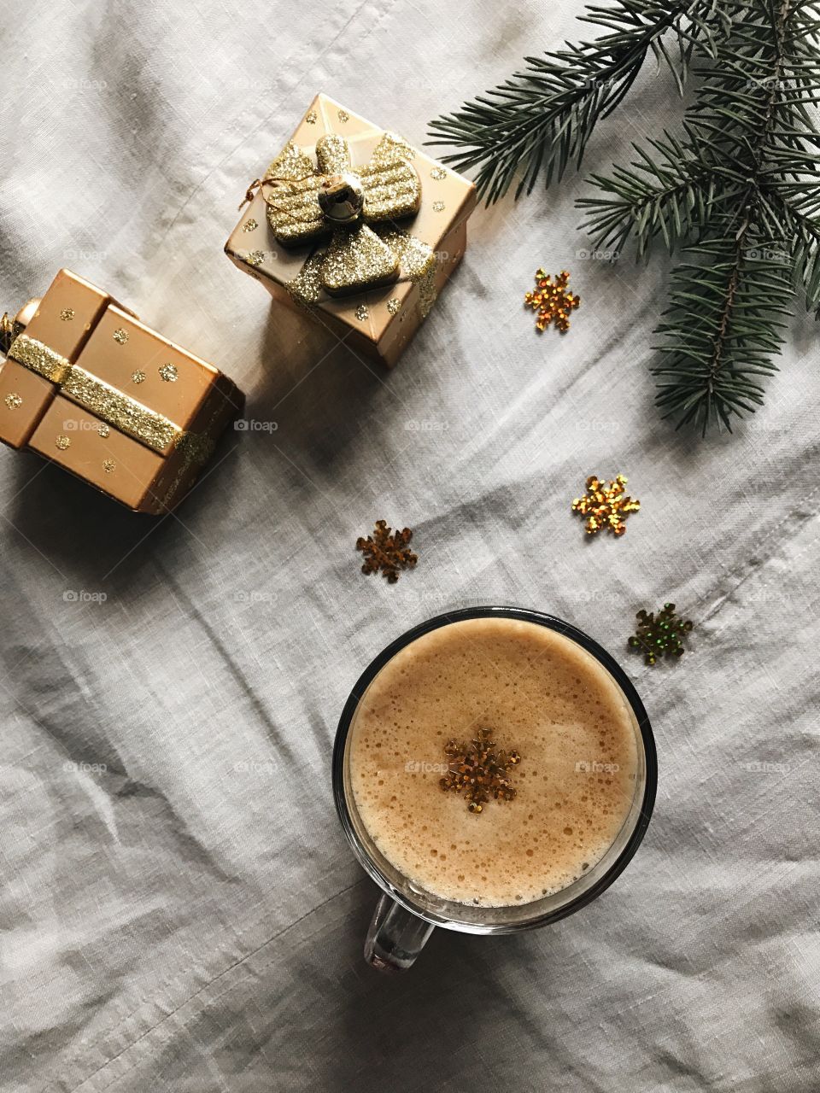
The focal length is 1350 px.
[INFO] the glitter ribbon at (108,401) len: 64 mm.
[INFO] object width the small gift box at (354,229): 59 mm.
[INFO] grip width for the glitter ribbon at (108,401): 10 mm.
